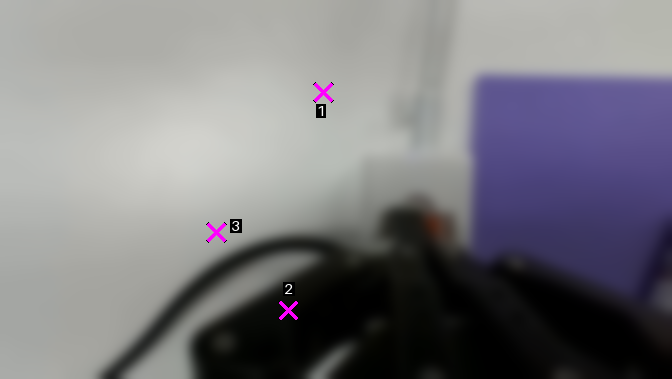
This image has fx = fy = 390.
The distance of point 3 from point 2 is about 4.9 inches.
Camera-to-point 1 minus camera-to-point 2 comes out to 4.2 inches.
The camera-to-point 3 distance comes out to 8.2 inches.
